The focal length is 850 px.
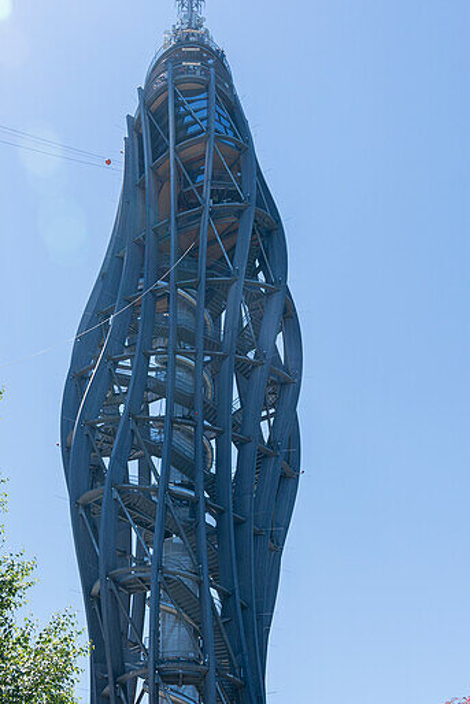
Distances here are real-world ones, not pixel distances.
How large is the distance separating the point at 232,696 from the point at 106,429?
16693 millimetres

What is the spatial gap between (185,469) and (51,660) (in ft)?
109

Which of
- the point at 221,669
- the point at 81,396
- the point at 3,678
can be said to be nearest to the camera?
the point at 3,678

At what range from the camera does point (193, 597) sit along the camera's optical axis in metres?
43.0

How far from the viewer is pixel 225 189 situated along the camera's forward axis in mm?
56064

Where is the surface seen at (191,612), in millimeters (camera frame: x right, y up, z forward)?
(-2222, -13534, 42749)

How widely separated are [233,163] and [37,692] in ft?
157

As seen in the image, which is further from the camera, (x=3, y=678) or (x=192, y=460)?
(x=192, y=460)

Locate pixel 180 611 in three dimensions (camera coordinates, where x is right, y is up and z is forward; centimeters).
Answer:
(-277, -1336, 4241)

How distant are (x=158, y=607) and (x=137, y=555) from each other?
8.01 metres

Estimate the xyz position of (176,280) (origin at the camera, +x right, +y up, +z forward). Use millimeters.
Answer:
(-3459, 3978, 50105)

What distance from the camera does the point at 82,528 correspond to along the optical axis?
151 ft

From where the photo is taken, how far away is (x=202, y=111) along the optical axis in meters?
59.0

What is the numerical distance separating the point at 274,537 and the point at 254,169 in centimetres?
2222

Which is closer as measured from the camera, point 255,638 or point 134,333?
point 255,638

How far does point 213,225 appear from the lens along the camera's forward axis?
176 ft

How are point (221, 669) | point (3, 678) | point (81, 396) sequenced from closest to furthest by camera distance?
point (3, 678), point (221, 669), point (81, 396)

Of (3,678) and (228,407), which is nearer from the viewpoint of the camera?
(3,678)

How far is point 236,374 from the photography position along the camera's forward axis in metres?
49.1

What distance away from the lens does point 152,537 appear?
43783 mm

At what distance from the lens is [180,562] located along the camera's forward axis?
146 feet

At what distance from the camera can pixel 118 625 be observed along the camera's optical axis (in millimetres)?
42706

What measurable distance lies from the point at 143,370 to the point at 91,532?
369 inches
